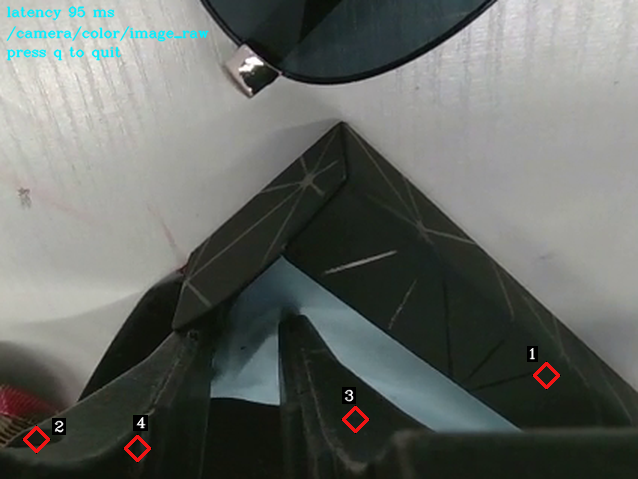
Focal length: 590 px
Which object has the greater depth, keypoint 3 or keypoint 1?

Keypoint 1.

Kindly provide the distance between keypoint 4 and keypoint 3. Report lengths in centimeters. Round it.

Around 3 centimetres.

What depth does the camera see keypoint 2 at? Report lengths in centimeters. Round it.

Around 7 centimetres.

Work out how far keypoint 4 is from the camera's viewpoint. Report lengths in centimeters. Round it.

Around 7 centimetres.

